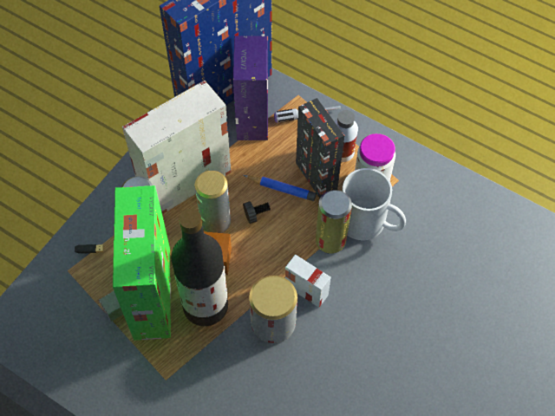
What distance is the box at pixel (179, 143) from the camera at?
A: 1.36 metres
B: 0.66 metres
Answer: A: 1.36 metres
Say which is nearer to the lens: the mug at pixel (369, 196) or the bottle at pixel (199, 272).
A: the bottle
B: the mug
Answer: A: the bottle
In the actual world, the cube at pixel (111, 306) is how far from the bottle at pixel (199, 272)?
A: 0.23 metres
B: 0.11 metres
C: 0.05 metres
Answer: A: 0.23 metres
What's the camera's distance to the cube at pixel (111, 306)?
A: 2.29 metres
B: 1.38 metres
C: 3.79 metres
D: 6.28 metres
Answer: B: 1.38 metres
